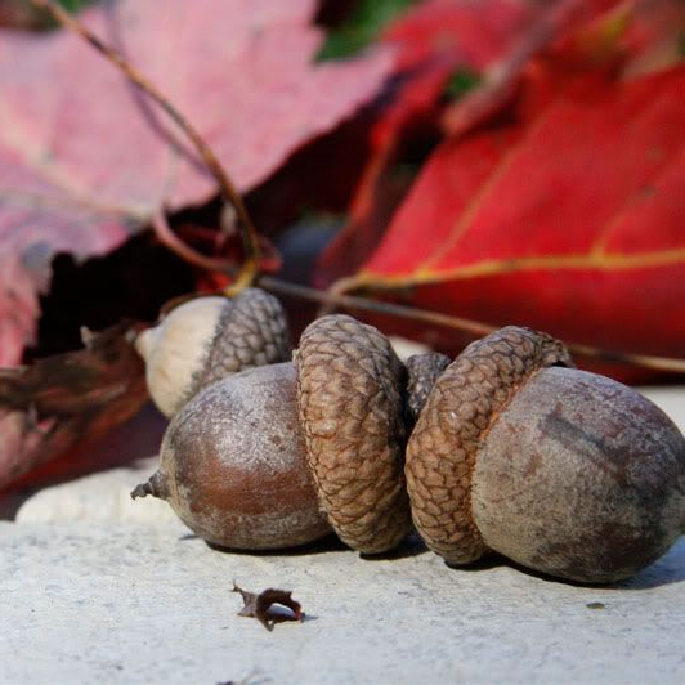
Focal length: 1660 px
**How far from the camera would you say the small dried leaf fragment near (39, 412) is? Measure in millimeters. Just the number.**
140

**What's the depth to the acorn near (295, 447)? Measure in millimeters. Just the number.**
119

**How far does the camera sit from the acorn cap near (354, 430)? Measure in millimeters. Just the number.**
115

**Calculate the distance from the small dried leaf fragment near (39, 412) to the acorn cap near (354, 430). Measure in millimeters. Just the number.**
34

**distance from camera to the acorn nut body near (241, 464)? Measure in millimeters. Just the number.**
119

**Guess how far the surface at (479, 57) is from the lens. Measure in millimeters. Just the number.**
191

